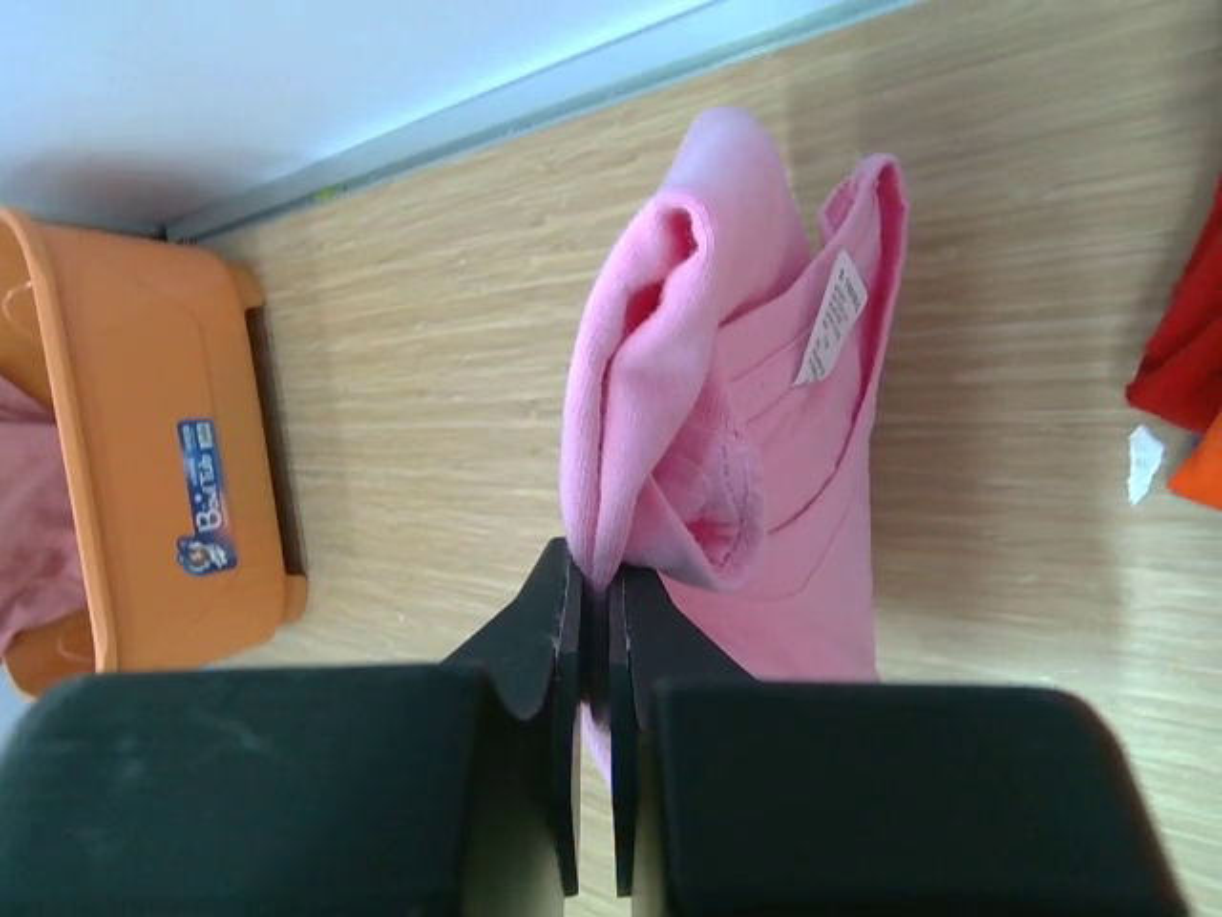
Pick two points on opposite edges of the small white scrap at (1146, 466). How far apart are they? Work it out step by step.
Actual size ≈ 2.5 cm
Endpoints: (1145, 496), (1148, 429)
Size in the image = sqrt((1148 - 1145)^2 + (496 - 429)^2) = 67 px
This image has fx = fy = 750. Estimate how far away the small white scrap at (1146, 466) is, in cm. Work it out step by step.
Distance from the camera = focal length * actual size / size in the image = 750 * 2.5 / 67 = 28.0 cm
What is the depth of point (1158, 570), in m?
0.277
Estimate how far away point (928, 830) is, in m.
0.030
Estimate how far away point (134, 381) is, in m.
0.536
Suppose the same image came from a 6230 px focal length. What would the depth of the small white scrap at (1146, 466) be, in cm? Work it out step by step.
Distance from the camera = focal length * actual size / size in the image = 6230 * 2.5 / 67 = 232.5 cm
